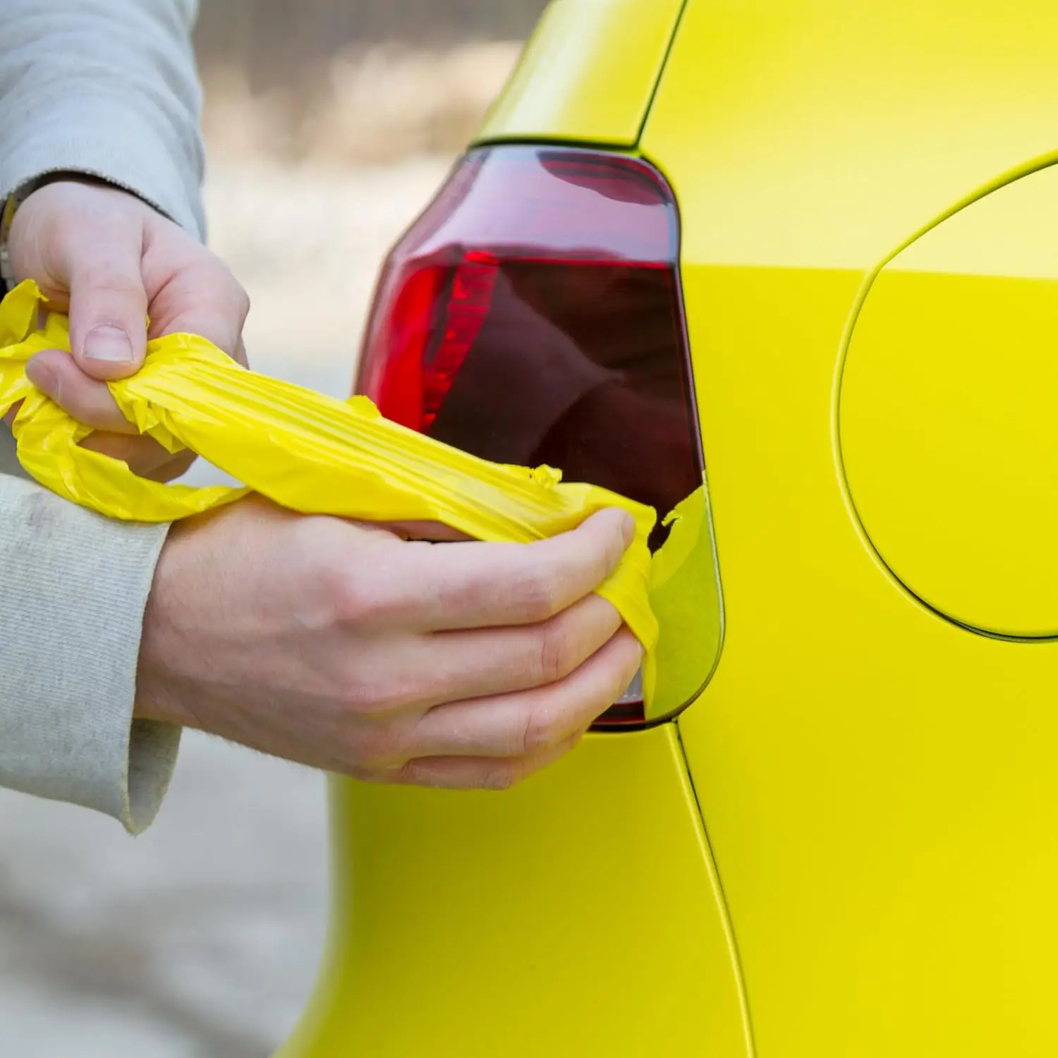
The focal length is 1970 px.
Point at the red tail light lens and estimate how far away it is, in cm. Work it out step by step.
Location: (543, 324)
Edge pixels: (467, 159), (640, 721)
Apparent span = √((640 − 467)² + (721 − 159)²) = 588 px
Real span ≈ 23.0 cm
Distance = focal length × real span / apparent span = 1970 × 23.0 / 588 = 77.1 cm
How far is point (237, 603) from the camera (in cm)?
73.8
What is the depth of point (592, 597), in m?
0.730
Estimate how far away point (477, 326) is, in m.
0.780
